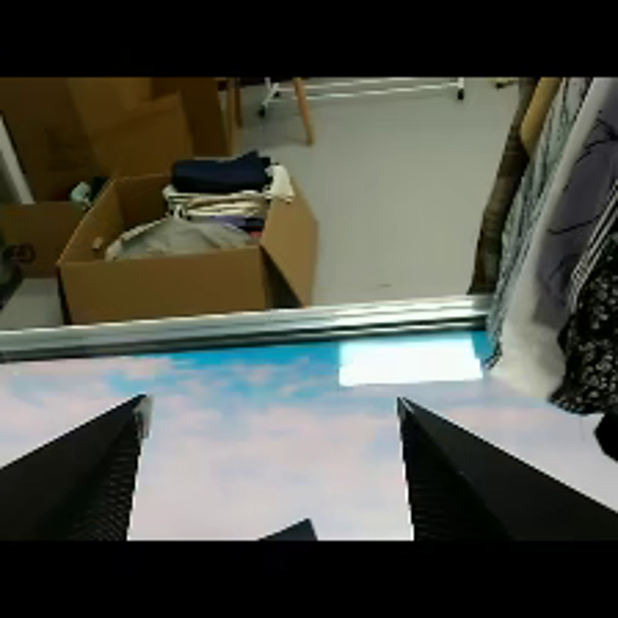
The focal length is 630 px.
Input: If I'm looking through this camera, how far away is pixel x=128, y=354, in mm? No need to be exact. Tell me briefly.
Output: Relative to the camera, pixel x=128, y=354 sits at a depth of 988 mm.
Input: Of pixel x=349, y=462 and pixel x=569, y=183, which one is farther from the camera? Tell me briefly.
Output: Between pixel x=569, y=183 and pixel x=349, y=462, the greater distance from the camera belongs to pixel x=349, y=462.
Input: Distance of pixel x=539, y=371 from the lens, in mm? No need to be exact. Tell me briefly.
Output: Pixel x=539, y=371 sits 726 mm from the camera.
Input: From where this photo was taken, how far away is pixel x=268, y=459, in mm? No need to be exact. Tell me briefly.
Output: Seen from the camera, pixel x=268, y=459 lies at a depth of 779 mm.
